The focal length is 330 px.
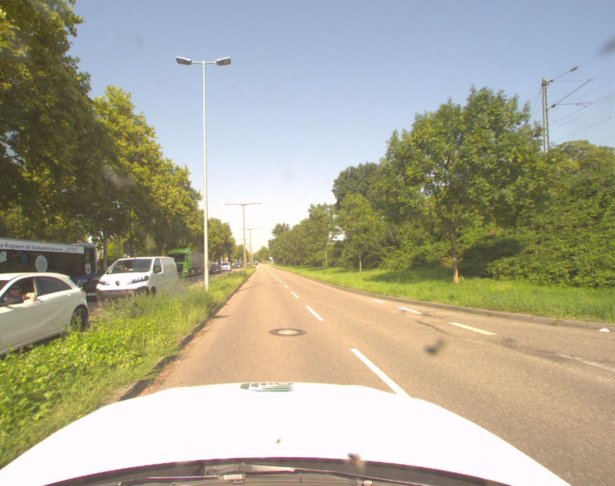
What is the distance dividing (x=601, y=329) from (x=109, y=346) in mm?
10010

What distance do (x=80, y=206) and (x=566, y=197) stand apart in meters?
31.3

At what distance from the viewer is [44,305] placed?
5.44 meters

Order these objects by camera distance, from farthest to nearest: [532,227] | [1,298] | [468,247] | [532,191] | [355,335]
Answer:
[468,247] → [532,227] → [532,191] → [355,335] → [1,298]

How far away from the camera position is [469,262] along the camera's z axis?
19.9 meters

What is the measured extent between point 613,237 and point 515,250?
3.50 meters

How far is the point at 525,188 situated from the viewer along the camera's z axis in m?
13.2

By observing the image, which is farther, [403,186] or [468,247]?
[468,247]

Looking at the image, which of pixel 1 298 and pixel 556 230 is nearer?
pixel 1 298

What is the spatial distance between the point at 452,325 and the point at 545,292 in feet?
17.9

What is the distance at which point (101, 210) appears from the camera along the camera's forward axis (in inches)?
935

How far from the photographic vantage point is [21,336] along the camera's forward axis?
476 cm

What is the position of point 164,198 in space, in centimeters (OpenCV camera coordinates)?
(-1245, -382, 2681)

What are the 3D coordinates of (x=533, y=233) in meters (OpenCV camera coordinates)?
(11.18, -0.44, 18.35)

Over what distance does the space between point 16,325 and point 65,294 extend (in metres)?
1.55

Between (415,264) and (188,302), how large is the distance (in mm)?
19592

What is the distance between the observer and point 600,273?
12.5 meters

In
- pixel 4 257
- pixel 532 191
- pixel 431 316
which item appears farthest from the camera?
pixel 532 191

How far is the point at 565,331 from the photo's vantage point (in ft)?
26.8

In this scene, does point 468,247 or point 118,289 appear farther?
point 468,247

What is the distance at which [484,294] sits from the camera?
12.0 metres

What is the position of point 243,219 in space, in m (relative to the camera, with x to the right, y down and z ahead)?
(-9.56, -3.36, 46.62)

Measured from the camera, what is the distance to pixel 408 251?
98.3 ft
